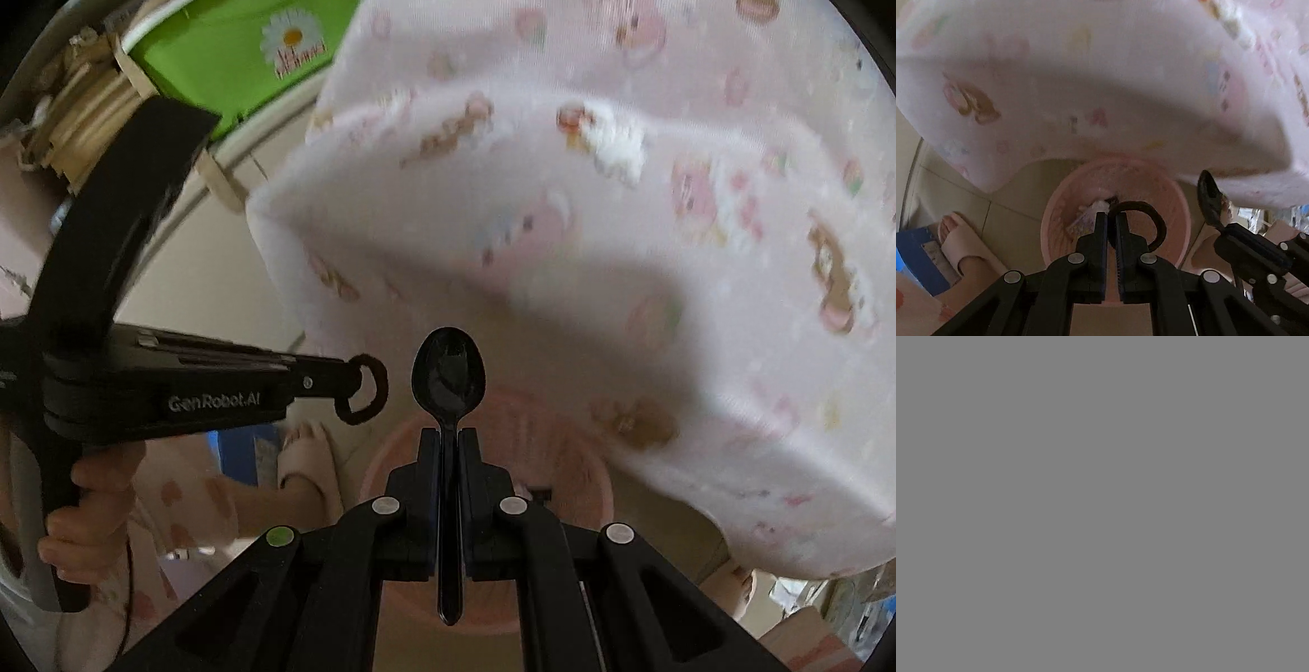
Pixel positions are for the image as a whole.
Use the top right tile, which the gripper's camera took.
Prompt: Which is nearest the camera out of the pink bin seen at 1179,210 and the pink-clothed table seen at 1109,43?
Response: The pink-clothed table.

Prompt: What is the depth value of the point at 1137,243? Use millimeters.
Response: Approximately 88 millimeters.

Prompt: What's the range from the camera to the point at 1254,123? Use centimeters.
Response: Approximately 11.3 centimeters.

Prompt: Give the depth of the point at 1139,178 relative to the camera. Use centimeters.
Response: Approximately 37.3 centimeters.

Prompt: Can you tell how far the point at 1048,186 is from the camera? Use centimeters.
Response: Approximately 48.5 centimeters.

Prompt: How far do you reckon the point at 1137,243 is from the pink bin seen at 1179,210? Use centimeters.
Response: Approximately 27.0 centimeters.

